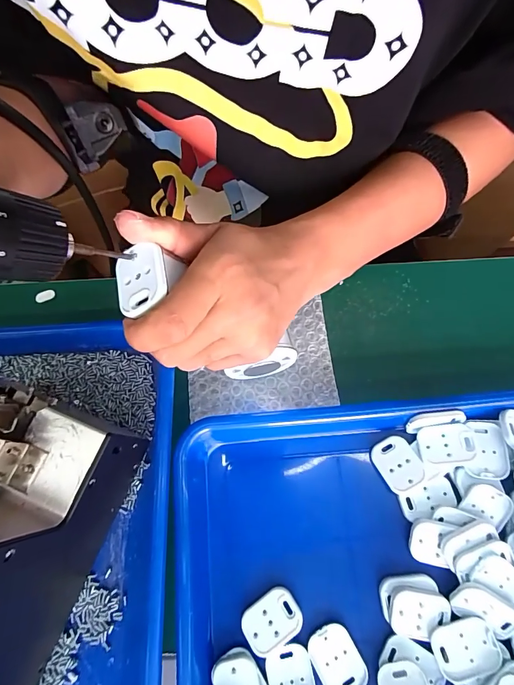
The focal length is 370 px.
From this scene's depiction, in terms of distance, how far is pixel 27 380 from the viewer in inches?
12.69

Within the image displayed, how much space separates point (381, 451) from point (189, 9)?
305 mm

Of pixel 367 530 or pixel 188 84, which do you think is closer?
pixel 188 84

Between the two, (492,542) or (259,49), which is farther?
(492,542)

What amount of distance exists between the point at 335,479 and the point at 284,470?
0.040 m

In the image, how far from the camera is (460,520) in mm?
262

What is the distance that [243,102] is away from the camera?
240 millimetres

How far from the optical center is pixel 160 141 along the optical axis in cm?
33.9

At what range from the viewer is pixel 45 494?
21.5cm

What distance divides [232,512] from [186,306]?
180 millimetres

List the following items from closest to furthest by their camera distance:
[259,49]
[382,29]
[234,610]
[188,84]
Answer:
[382,29] → [259,49] → [188,84] → [234,610]

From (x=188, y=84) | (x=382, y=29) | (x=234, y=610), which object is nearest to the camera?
(x=382, y=29)

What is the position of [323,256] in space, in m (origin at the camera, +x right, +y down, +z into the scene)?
(0.046, -0.058, 0.254)

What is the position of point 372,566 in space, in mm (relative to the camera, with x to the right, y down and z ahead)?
(83, 161, 268)

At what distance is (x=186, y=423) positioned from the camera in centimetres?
30.7

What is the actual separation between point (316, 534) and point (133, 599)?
14.0cm

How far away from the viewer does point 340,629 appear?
0.253 metres

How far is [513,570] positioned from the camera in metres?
0.246

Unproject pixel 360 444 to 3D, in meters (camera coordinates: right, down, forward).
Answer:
(0.082, 0.081, 0.295)

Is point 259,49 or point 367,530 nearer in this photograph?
point 259,49

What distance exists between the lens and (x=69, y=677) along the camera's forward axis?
253 mm

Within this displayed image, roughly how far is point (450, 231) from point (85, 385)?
323mm

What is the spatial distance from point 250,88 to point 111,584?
35.3 cm
